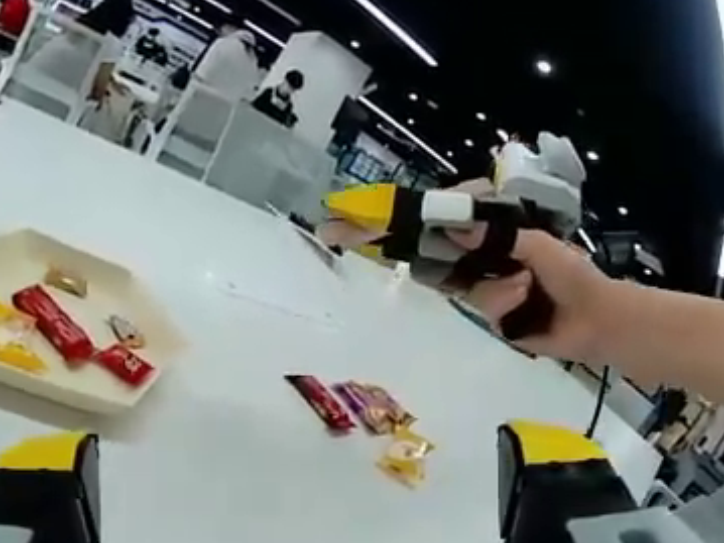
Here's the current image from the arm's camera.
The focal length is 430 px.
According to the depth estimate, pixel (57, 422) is 8.4 in from the camera.
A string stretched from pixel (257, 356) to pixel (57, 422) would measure 10.5 in.
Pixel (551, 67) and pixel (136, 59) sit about 209.8 in from each other.
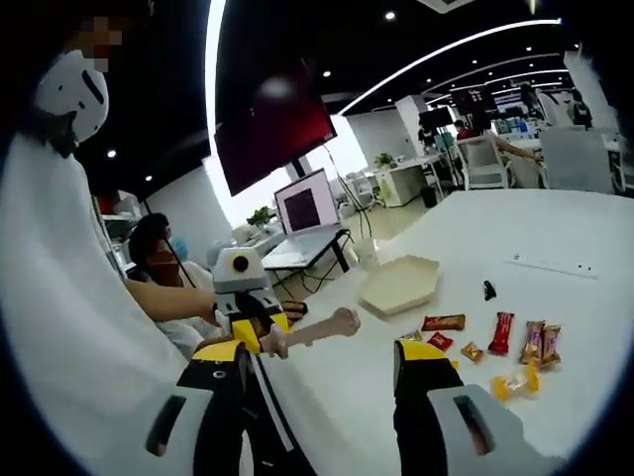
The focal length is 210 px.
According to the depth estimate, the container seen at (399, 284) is 19.7 in from the camera.
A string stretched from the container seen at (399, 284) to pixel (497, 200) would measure 25.1 in.
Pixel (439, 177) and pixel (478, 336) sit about 168.9 in from each other.
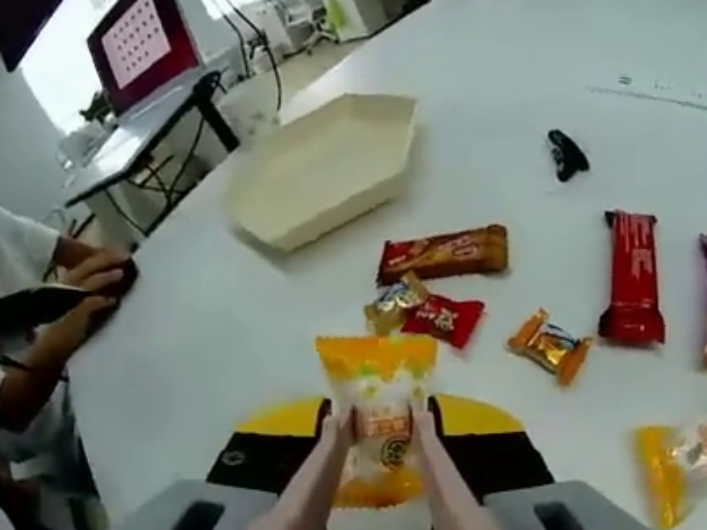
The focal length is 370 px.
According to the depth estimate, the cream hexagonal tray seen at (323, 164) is 14.5 in from the camera.
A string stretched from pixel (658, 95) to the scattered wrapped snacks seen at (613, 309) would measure 9.8 in.
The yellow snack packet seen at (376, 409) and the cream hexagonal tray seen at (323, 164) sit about 11.3 in from each other.
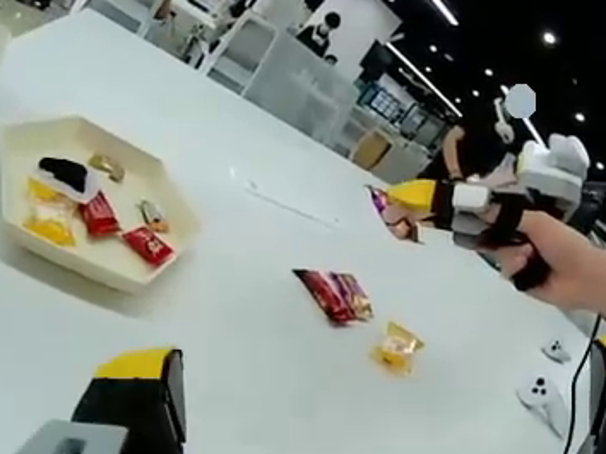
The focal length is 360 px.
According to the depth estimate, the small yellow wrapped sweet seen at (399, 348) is 15.8 in from the camera.
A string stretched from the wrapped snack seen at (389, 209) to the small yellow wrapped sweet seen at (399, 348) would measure 6.9 in.
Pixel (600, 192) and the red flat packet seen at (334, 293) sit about 85.1 in from each other.
